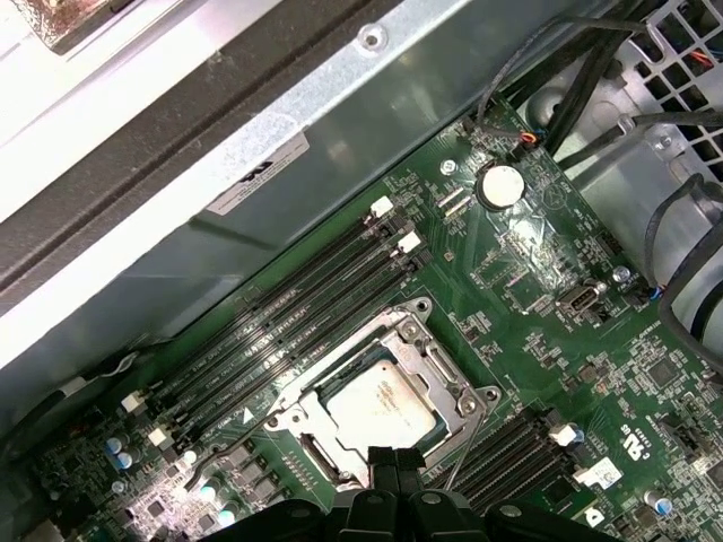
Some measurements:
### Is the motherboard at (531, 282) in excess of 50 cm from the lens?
Nope.

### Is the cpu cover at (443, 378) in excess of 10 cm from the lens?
Yep.

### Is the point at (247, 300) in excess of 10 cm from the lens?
Yep.

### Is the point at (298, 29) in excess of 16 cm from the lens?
Nope.

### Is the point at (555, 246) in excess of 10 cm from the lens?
Yep.

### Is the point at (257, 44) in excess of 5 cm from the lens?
Yep.

